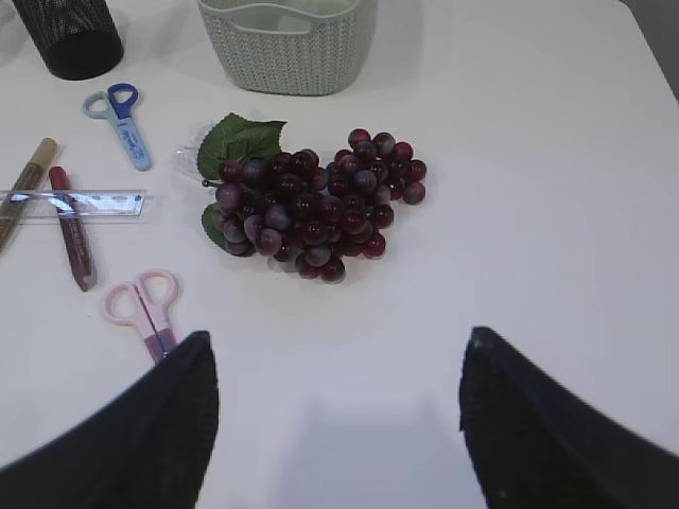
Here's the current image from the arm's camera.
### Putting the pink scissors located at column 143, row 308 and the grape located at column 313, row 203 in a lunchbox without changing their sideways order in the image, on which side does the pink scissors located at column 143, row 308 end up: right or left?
left

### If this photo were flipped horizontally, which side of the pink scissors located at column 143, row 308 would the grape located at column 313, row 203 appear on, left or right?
left

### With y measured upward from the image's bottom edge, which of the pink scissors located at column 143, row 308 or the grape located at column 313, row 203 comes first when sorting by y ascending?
the pink scissors

